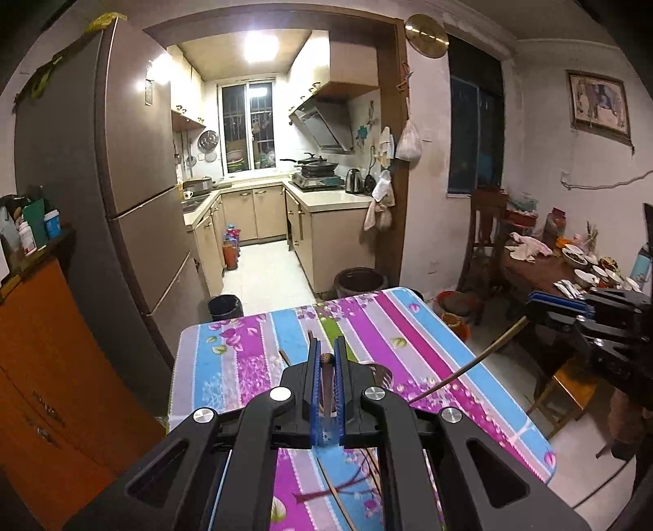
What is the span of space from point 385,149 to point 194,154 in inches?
103.86

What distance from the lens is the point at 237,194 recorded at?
111.90 inches

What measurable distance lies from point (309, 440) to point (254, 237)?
3.30 meters

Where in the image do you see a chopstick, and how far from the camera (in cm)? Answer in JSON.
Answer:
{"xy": [327, 378], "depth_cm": 11.5}

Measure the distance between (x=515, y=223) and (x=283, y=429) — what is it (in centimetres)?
230.8

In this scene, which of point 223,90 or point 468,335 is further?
point 223,90

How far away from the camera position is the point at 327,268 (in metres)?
1.95

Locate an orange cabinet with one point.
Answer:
[49, 368]

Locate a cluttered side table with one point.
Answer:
[543,266]

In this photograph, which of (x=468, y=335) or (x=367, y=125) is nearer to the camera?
(x=468, y=335)

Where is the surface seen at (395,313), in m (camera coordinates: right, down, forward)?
(0.215, 0.108, 0.754)

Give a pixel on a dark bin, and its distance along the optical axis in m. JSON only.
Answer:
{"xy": [225, 306], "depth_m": 1.685}

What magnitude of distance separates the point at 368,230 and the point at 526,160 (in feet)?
5.47

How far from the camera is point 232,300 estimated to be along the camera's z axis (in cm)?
168.1

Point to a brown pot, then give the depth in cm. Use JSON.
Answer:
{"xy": [359, 280], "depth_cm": 192.3}

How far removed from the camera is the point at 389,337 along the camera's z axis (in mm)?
663

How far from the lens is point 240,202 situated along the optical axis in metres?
2.88

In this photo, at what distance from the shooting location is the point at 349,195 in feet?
6.40

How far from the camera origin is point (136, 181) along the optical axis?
2.050 ft

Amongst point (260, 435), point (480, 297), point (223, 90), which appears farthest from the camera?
point (223, 90)

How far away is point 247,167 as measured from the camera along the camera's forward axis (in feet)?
10.53

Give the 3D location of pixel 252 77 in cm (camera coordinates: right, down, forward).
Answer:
(-98.5, -270.0, 247.0)

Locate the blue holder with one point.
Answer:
(378, 374)
